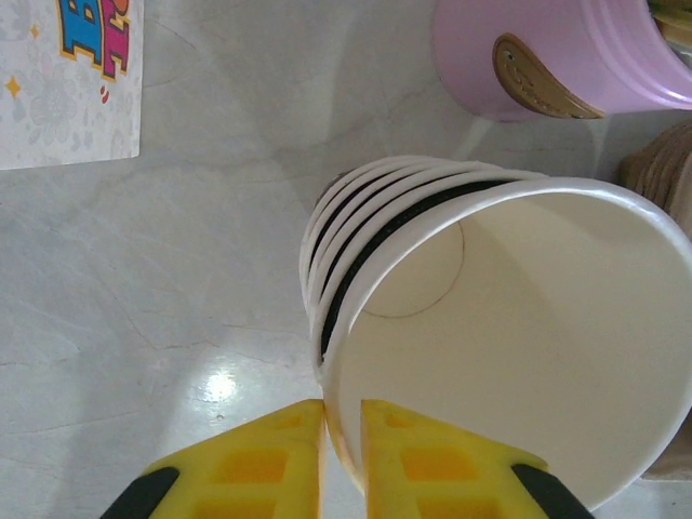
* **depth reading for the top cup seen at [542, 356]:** 137 mm
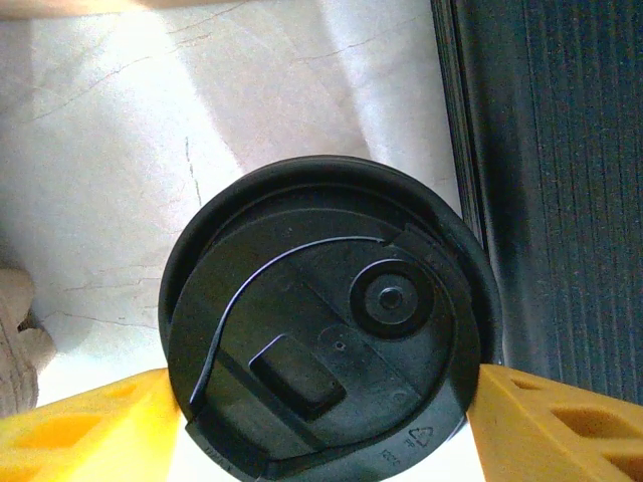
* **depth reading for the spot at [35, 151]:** 218 mm
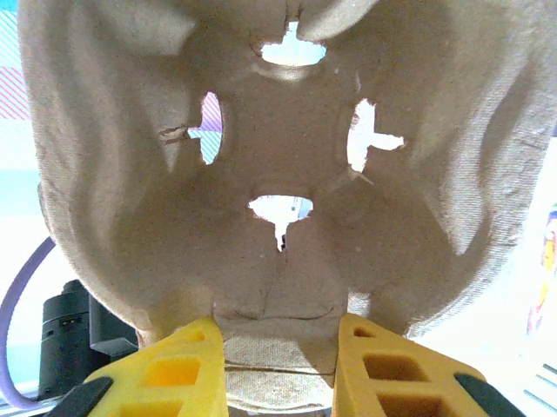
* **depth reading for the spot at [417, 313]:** 83 mm
